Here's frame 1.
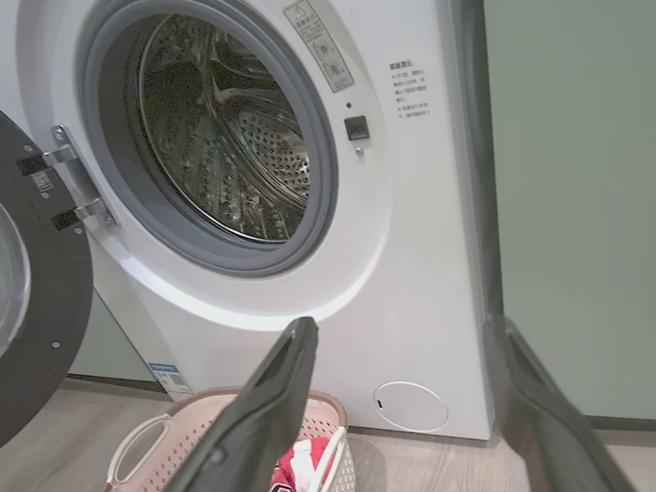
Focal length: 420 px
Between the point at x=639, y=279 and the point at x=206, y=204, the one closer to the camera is the point at x=639, y=279.
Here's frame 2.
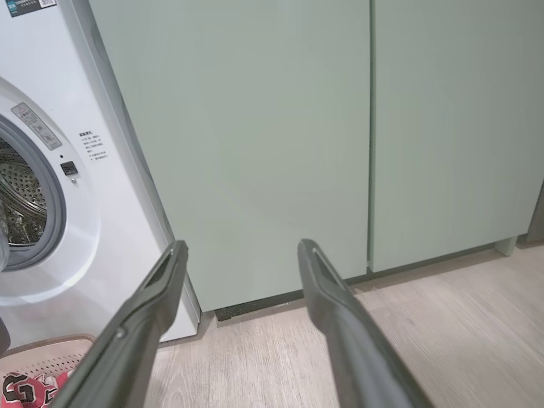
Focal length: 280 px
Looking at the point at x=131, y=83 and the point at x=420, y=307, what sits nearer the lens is the point at x=131, y=83.
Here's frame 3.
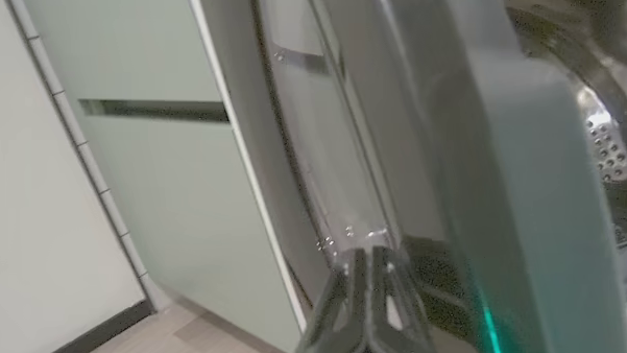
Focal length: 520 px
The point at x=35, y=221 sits 111 cm from the camera.
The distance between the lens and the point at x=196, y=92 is 66 cm.
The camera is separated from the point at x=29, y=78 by 109 cm.
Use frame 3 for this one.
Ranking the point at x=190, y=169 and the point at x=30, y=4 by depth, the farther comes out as the point at x=30, y=4.
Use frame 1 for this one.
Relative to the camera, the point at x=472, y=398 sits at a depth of 54 cm.
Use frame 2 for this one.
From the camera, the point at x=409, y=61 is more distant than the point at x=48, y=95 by 12 cm.
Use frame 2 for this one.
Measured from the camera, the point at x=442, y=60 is 54 cm away.
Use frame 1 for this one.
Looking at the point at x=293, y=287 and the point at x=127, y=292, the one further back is the point at x=127, y=292.
